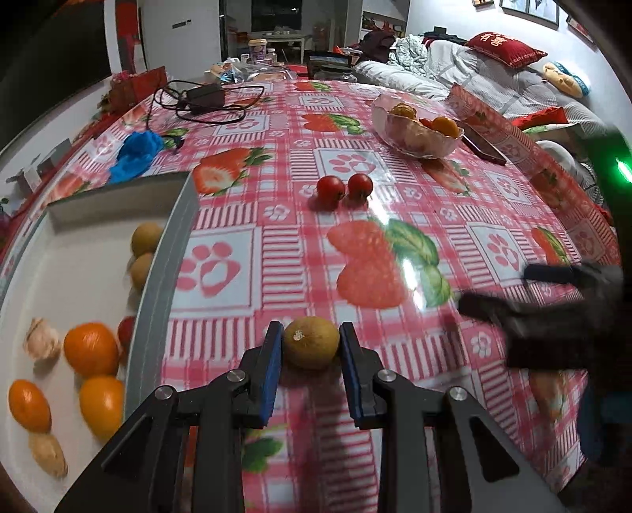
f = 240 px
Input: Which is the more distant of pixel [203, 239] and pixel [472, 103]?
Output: Pixel [472, 103]
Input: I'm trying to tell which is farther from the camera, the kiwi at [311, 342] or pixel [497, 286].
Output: Pixel [497, 286]
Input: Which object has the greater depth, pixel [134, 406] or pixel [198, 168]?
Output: Pixel [198, 168]
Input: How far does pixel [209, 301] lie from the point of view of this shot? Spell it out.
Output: Fourteen centimetres
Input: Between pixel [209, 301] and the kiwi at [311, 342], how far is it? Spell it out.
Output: Seven centimetres
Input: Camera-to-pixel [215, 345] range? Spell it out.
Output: Twelve centimetres
